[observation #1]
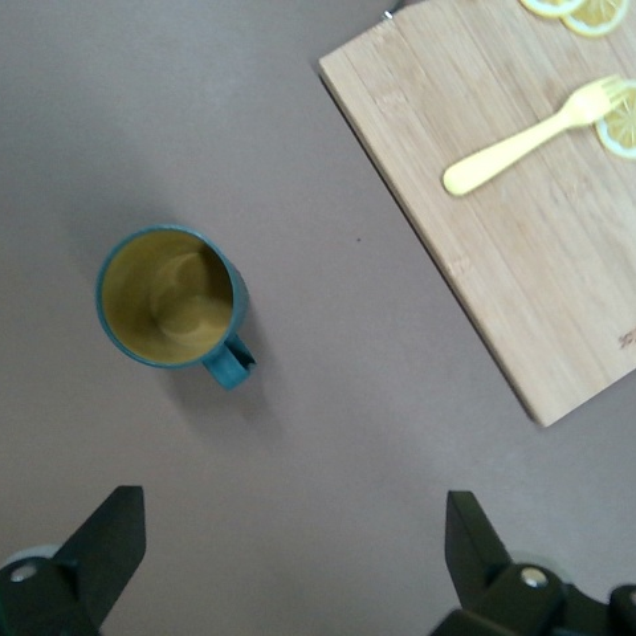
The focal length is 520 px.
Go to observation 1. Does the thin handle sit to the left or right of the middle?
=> Right
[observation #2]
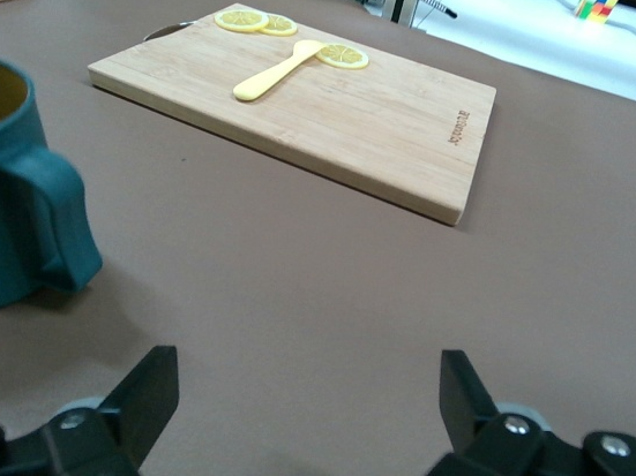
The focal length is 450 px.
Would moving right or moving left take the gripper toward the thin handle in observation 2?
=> Left
